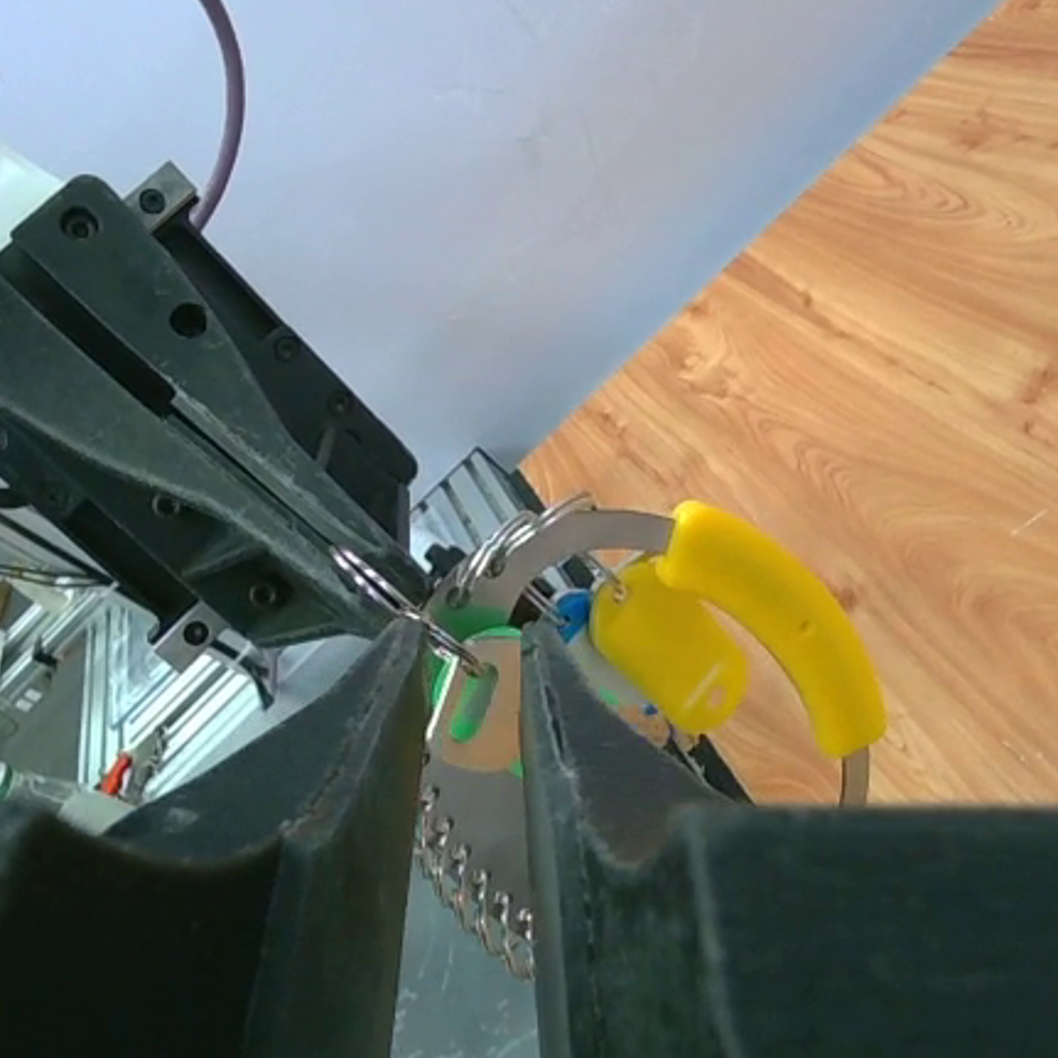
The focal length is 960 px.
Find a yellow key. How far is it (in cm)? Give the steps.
Pixel: (654, 632)
Edges: (632, 684), (707, 609)
Size in pixels = sqrt((707 - 632)^2 + (684 - 609)^2) = 106 px
Actual size ≈ 2.0 cm
Depth = focal length * actual size / size in pixels = 960 * 2.0 / 106 = 18.1 cm
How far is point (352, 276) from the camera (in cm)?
78.7
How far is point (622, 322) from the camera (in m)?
0.884
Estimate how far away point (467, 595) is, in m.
0.161
